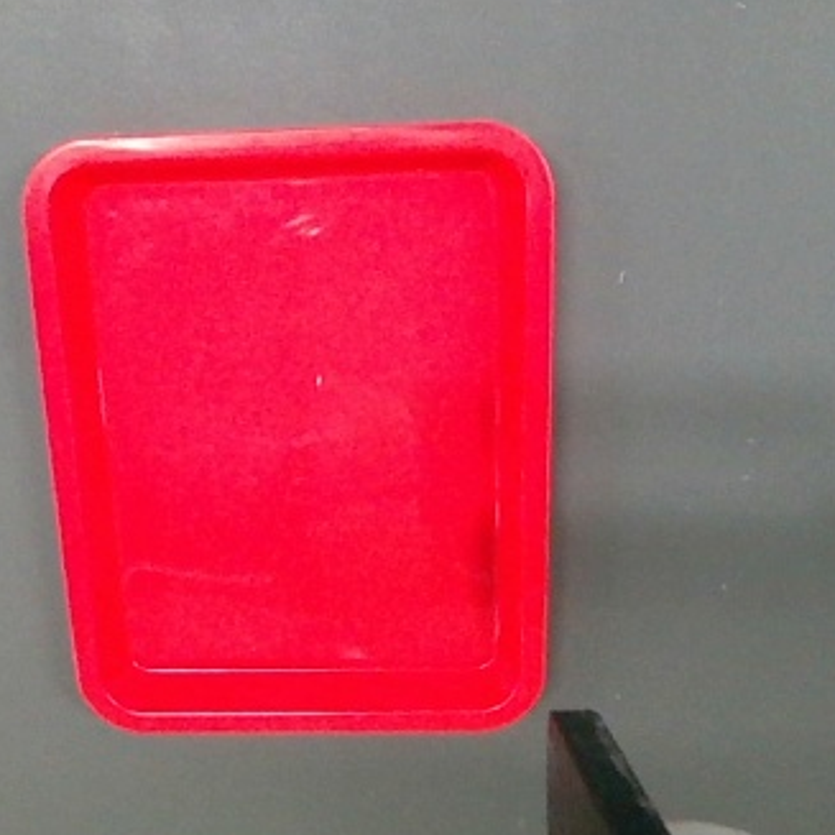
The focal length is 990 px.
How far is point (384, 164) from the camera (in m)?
0.505
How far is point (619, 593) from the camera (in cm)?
56.2
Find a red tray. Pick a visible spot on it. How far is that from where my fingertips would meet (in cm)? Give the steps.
Where the fingertips would meet: pixel (262, 778), depth ≈ 16.4 cm
Red tray: pixel (297, 317), depth ≈ 53.3 cm
Ahead = object depth - fingertip depth = 53.3 - 16.4 = 36.9 cm
Right of the fingertips ≈ -0.4 cm
Down from the fingertips ≈ -10.9 cm
Total distance = √(ahead² + right² + down²) = √(36.9² + (-0.4)² + (-10.9)²) = 38.5 cm
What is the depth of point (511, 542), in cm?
54.4
